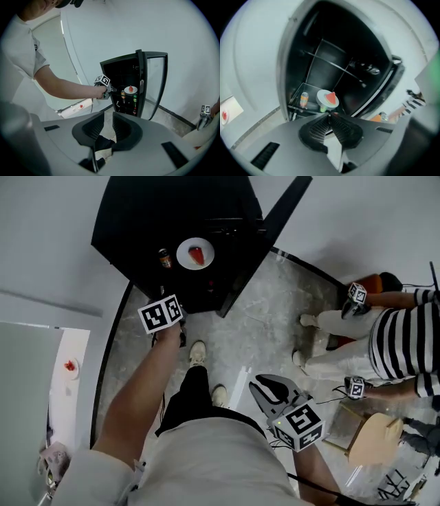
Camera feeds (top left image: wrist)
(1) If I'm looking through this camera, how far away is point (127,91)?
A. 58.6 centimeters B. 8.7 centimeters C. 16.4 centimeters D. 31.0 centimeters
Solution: A. 58.6 centimeters
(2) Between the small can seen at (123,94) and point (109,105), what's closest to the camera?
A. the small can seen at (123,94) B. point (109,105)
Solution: A. the small can seen at (123,94)
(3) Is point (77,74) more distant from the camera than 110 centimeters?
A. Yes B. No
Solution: B. No
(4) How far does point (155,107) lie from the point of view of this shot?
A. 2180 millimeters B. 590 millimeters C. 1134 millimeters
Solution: B. 590 millimeters
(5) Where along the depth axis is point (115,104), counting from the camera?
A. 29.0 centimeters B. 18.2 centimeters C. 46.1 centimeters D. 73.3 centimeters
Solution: D. 73.3 centimeters
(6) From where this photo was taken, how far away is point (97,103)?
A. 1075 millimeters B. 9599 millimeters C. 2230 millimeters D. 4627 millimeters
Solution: A. 1075 millimeters
